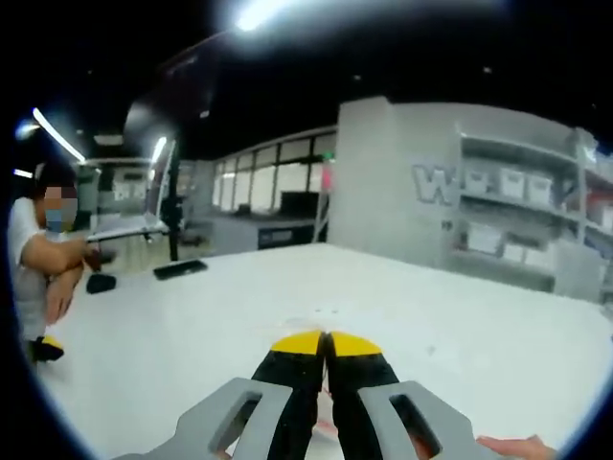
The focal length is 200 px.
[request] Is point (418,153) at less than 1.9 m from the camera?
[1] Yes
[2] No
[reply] 2
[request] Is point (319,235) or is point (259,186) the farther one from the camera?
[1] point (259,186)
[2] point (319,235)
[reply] 1
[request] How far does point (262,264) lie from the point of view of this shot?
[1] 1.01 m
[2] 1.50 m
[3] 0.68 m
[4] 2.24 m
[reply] 3
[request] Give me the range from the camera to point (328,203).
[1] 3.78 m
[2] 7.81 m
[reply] 1
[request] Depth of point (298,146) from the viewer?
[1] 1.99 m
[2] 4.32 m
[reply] 2
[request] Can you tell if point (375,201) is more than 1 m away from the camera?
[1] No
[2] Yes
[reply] 2
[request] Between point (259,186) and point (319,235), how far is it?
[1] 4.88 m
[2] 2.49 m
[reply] 2
